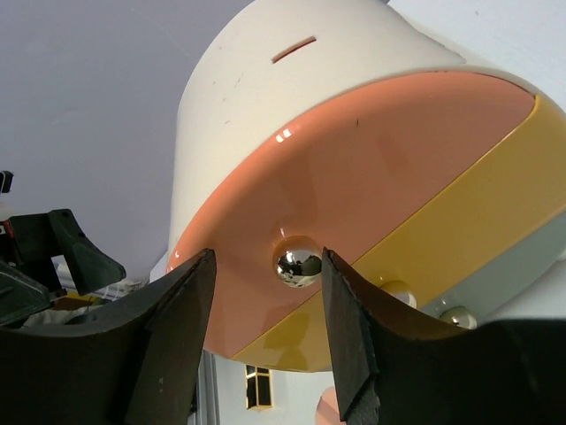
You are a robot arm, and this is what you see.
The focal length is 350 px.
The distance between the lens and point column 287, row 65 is 0.15 m.
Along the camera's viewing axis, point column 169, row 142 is 0.66 m out.
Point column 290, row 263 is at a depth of 0.15 m.
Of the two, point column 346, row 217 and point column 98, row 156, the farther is point column 98, row 156.
